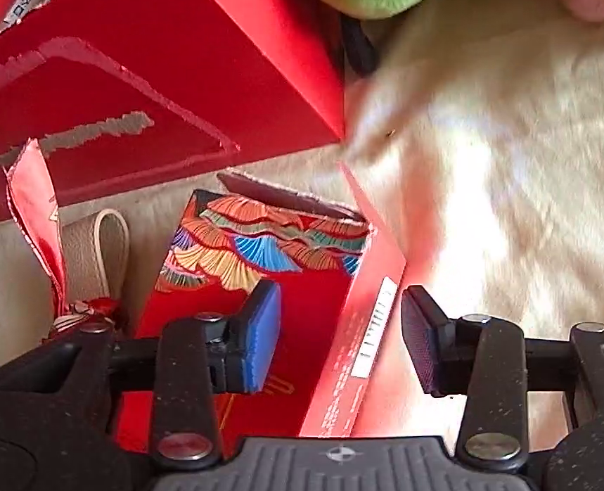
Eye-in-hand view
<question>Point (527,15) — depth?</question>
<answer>It's about 20.4 cm away.</answer>
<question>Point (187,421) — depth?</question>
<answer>It's about 6.7 cm away.</answer>
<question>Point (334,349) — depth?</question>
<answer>It's about 15.8 cm away.</answer>
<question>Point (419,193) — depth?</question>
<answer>It's about 20.6 cm away.</answer>
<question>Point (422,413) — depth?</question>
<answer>It's about 18.1 cm away.</answer>
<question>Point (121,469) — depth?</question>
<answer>It's about 5.6 cm away.</answer>
